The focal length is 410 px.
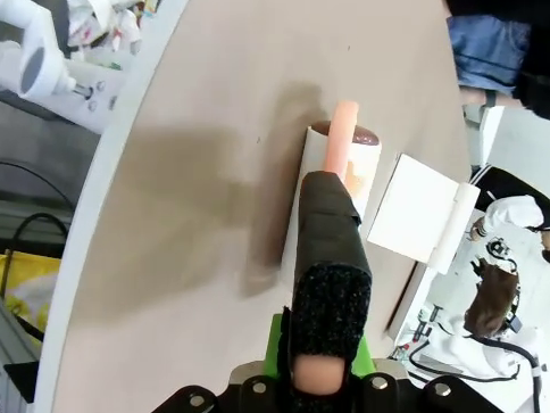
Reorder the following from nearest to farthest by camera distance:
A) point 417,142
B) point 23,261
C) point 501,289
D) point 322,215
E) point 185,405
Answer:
point 185,405 → point 322,215 → point 417,142 → point 23,261 → point 501,289

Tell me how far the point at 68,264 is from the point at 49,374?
0.05 m

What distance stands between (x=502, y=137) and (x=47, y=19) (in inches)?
169.00

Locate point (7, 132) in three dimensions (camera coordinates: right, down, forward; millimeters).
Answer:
(-621, -170, 807)

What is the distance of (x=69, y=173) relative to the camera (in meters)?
0.99

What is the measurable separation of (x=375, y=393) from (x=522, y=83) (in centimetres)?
72.7

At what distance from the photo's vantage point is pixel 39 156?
897mm

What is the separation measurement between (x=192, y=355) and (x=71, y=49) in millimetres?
477

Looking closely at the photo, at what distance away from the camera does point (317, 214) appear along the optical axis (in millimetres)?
139

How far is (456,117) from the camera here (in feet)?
2.10

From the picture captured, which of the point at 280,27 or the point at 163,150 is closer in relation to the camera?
the point at 163,150

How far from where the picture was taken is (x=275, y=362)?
0.12 m

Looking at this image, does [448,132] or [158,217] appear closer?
[158,217]

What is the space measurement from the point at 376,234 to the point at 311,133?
227mm

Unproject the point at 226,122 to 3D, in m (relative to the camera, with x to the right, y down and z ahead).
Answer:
(-0.022, -0.038, 0.183)

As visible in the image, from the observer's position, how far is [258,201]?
0.23 metres

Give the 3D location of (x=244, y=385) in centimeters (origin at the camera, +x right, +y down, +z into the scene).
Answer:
(-0.8, 4.8, 10.5)

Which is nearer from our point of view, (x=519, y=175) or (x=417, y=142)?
(x=417, y=142)

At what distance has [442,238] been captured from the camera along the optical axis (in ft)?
1.46

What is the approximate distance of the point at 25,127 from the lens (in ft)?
2.76

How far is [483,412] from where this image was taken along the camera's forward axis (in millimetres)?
89

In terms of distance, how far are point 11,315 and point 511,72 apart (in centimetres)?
86.4

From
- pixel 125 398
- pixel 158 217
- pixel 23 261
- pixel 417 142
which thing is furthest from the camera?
pixel 23 261
